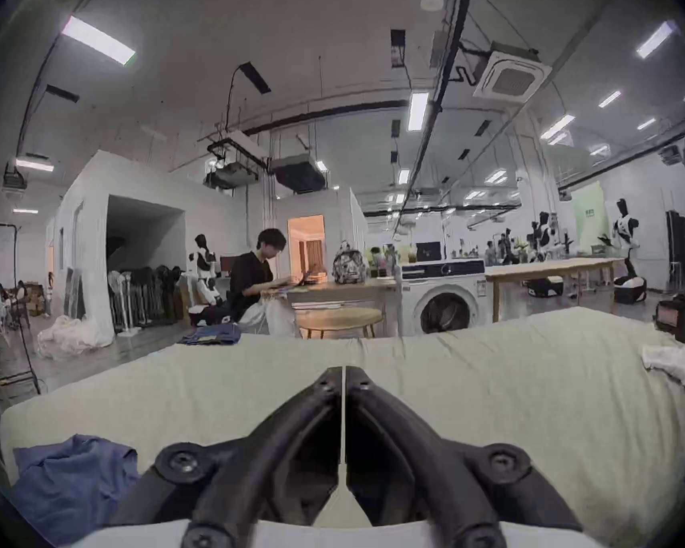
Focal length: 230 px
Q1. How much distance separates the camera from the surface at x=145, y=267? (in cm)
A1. 348.4 centimeters.

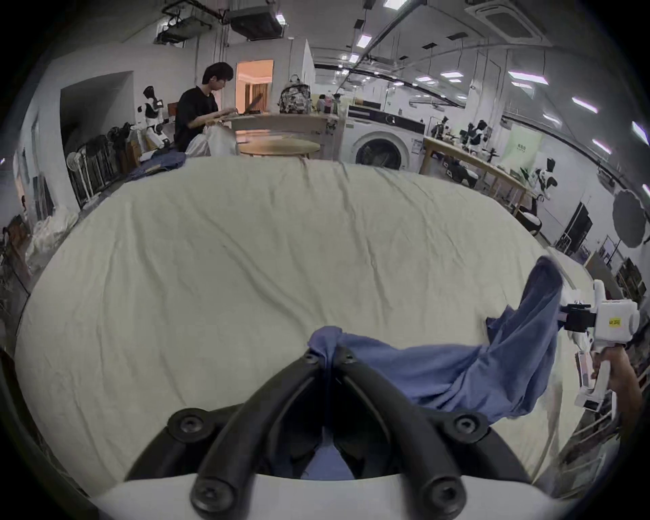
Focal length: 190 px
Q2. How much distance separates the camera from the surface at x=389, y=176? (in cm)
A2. 68.7 centimeters.

